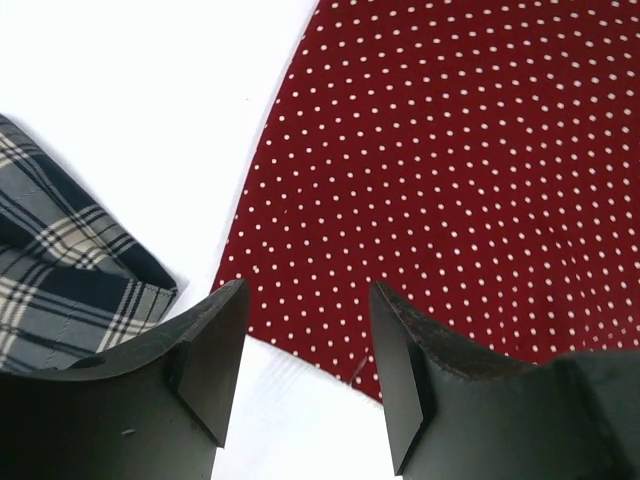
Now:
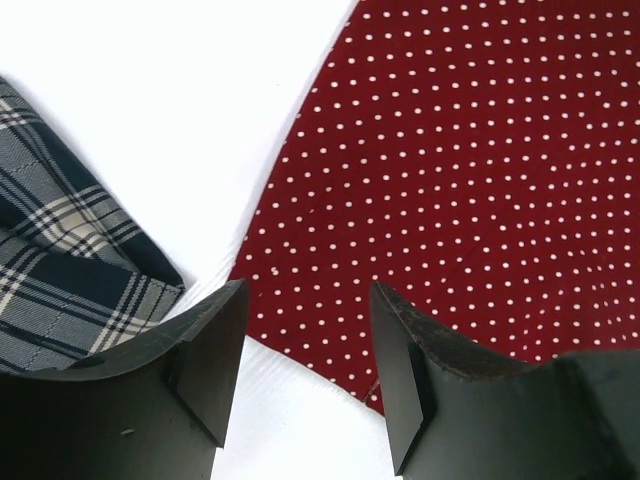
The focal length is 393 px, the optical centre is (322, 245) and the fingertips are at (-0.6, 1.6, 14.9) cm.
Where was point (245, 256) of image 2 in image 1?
[228, 257]
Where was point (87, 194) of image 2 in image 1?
[86, 213]
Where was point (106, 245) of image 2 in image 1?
[105, 257]
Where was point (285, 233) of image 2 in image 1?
[262, 234]
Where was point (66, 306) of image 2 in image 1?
[72, 313]
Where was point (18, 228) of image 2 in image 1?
[28, 248]
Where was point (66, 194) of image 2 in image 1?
[67, 215]
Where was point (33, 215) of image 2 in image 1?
[39, 236]
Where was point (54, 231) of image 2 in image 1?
[58, 248]
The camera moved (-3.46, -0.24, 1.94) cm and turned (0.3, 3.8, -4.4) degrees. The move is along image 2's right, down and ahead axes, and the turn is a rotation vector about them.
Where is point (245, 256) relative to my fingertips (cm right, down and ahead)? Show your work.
Match in image 1: (228, 257)
Lens distortion: small
With the camera's turn undone = (228, 257) rotated by (-0.3, -3.8, 4.4) degrees = (199, 251)
Parallax in x = 199 - 245 = -46 px
Pixels from centre = 199 - 322 = -123 px
Depth = (focal length * move right - pixels from centre * move ahead) / parallax = (393 * (-3.46) - (-123) * 1.94) / (-46) = (-1359.78 - (-238.62)) / (-46) = -1121.16 / (-46) = 24.4 cm
Right of the camera = (x - centre x) * depth / focal length = (245 - 322) * 24.4 / 393 = -4.8 cm
Down from the camera = (y - centre y) * depth / focal length = (256 - 245) * 24.4 / 393 = 0.7 cm
Offset = (right, down, depth) - fingertips = (-4.8, 0.7, 24.4) - (-0.6, 1.6, 14.9) = (-4.2, -0.9, 9.5) cm
If I closed now, would that point be between the fingertips? no
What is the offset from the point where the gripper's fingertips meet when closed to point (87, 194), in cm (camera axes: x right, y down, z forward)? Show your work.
Match in image 1: (86, 213)
Lens distortion: small
With the camera's turn undone = (86, 213) rotated by (-0.3, -3.8, 4.4) degrees = (52, 194)
Parallax in x = 52 - 87 = -35 px
Pixels from centre = 52 - 322 = -270 px
Depth = (focal length * move right - pixels from centre * move ahead) / parallax = (393 * (-3.46) - (-270) * 1.94) / (-35) = (-1359.78 - (-523.8)) / (-35) = -835.98 / (-35) = 23.9 cm
Right of the camera: about -14.5 cm
Down from the camera: about -3.2 cm
Offset = (right, down, depth) - fingertips = (-14.5, -3.2, 23.9) - (-0.6, 1.6, 14.9) = (-13.9, -4.8, 9.0) cm
If I closed now, would that point be between the fingertips? no
